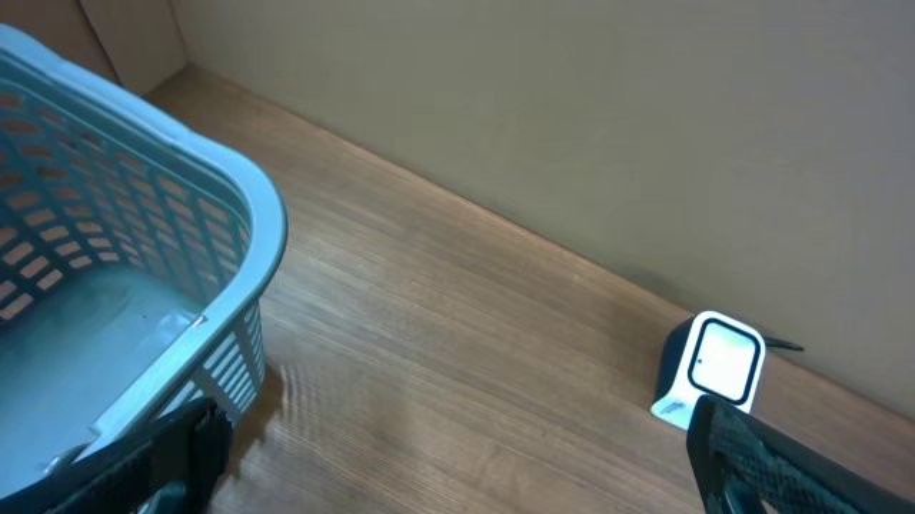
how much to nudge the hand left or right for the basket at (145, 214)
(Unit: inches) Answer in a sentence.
That's 10.1 inches left.
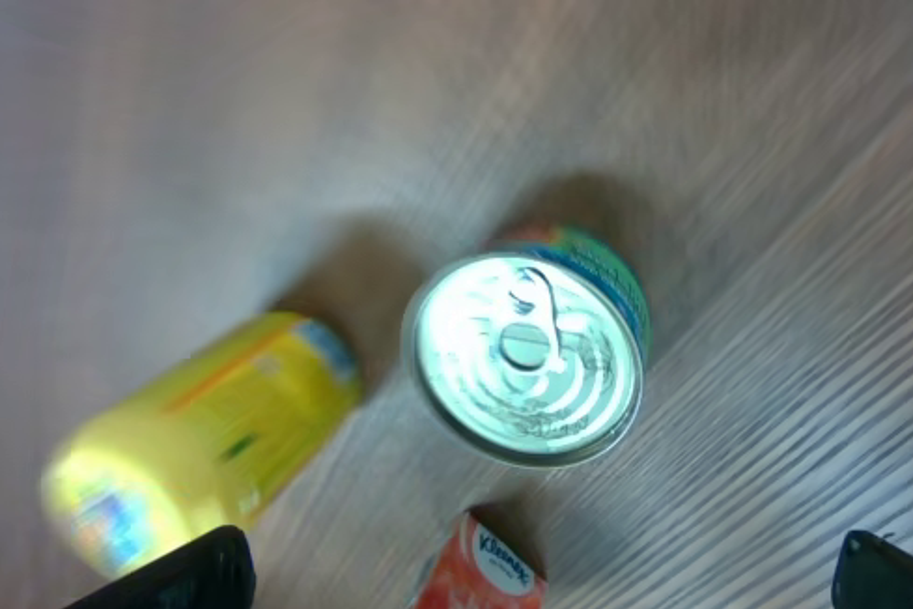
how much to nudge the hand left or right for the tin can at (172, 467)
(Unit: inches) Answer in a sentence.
That's 4.1 inches left.
